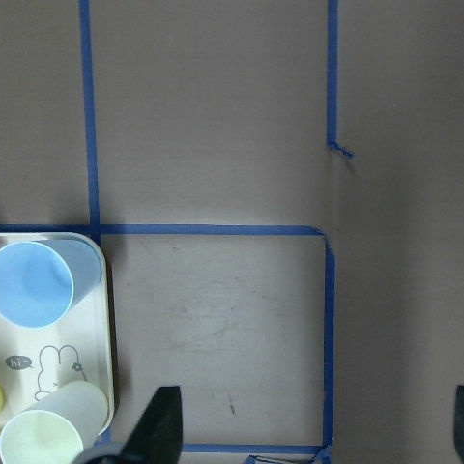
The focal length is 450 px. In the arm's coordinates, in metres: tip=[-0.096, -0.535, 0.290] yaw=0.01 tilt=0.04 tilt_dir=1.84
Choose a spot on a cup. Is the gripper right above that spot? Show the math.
Cup: pixel (35, 279)
Going straight down, the gripper lands at: (305, 266)
Gap right in the picture ≈ -0.264 m
Gap up in the picture ≈ -0.002 m
Picture right, in the arm's axes = (cos(yaw), sin(yaw)) = (cos(0.01), sin(0.01)) = (1.000, 0.010)
Picture up, in the arm's axes = (-sin(yaw), cos(yaw)) = (-0.010, 1.000)
Move = gap right × picture right + gap up × picture up = -0.264 × (1.000, 0.010) + (-0.002) × (-0.010, 1.000) = (-0.264, -0.005) m
Goal = tip + move = (-0.096, -0.535) + (-0.264, -0.005) = (-0.360, -0.540) m
Distance to move = √((-0.264)² + (-0.005)²) = 0.264 m
Lined up (within 0.02 m)? 0.264 ≥ 0.02, so no
